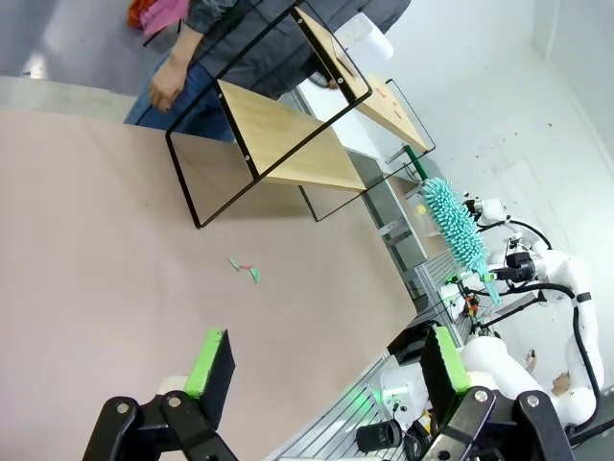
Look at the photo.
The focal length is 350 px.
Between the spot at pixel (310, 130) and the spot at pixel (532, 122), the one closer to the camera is the spot at pixel (310, 130).
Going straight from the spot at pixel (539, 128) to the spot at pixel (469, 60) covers 3.2 ft.
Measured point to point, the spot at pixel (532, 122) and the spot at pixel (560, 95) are 1.5 ft apart.
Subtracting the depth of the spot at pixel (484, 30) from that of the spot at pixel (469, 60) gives 1.4 ft.
